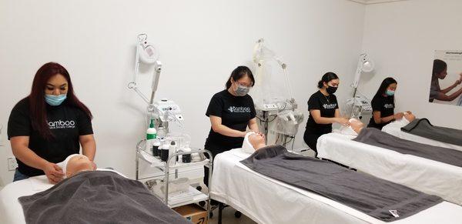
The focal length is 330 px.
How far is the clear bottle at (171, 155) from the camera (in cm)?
211.5
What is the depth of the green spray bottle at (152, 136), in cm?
237.5
